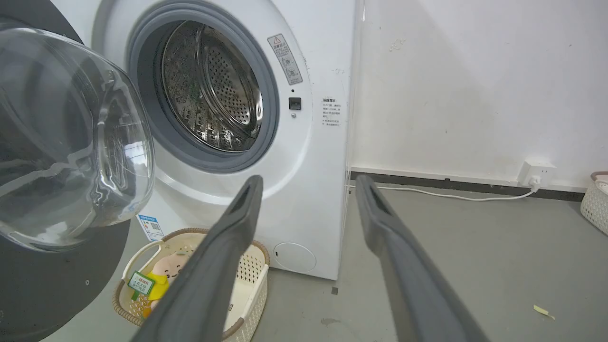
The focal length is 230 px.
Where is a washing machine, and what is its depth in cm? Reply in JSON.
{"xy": [237, 64], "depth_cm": 75.5}
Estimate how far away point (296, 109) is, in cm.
41.6
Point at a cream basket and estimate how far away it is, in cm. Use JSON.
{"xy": [254, 303], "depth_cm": 44.4}
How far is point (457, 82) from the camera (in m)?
0.762
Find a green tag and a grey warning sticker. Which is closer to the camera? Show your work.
Green tag: at (140, 283), depth ≈ 48.9 cm
Grey warning sticker: at (277, 42), depth ≈ 37.0 cm
Compare the depths: 37.0 < 48.9
Closer: grey warning sticker
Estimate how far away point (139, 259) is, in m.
0.526
